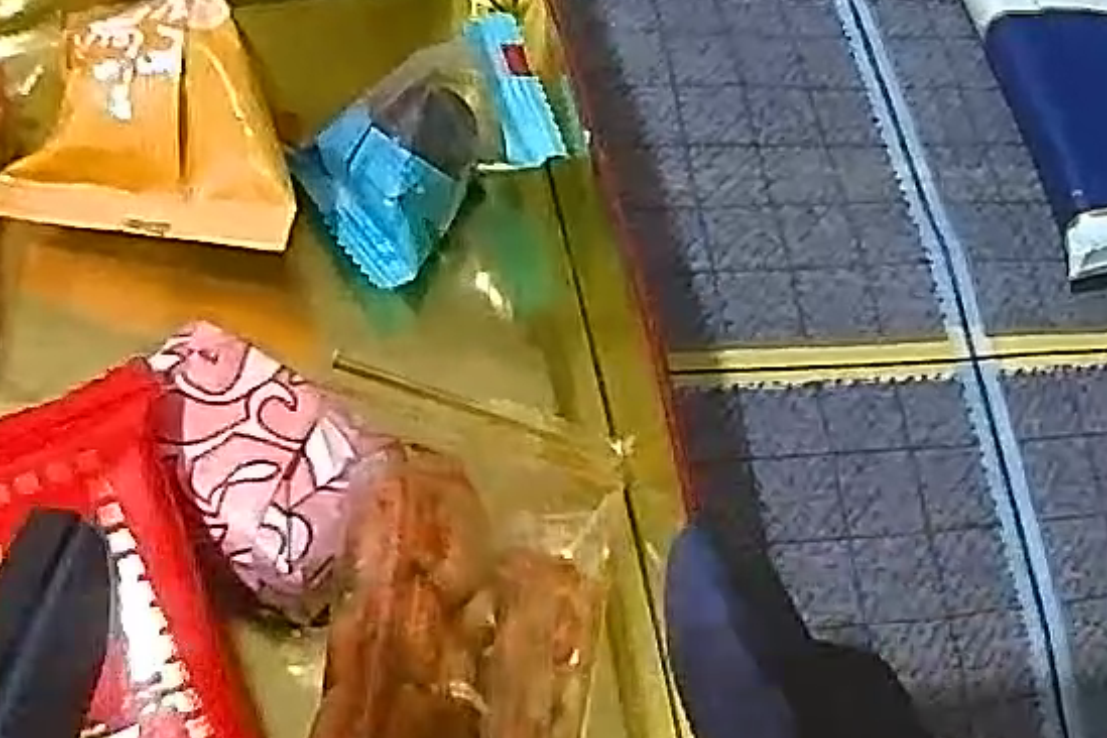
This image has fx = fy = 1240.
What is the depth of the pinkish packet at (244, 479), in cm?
20.2
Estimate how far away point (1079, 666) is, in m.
0.188
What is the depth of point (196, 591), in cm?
17.9
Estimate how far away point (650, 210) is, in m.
0.255
